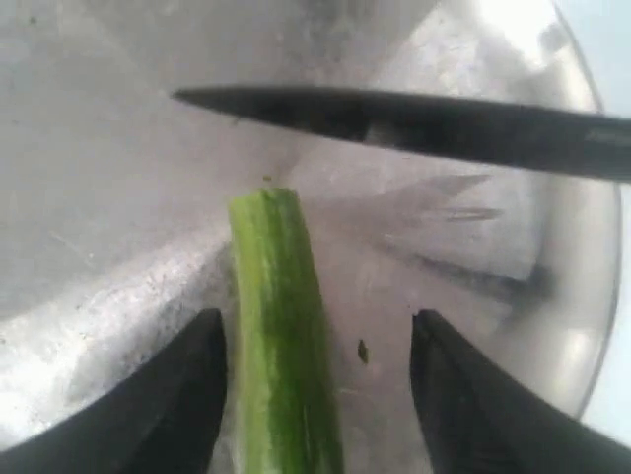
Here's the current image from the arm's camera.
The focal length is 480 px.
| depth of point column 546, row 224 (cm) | 18.6 |
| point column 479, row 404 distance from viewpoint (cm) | 7.7 |
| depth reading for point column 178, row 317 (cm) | 15.5 |
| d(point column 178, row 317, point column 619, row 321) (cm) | 16.7 |
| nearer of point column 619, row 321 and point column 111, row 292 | point column 111, row 292 |
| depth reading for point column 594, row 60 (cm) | 20.9 |
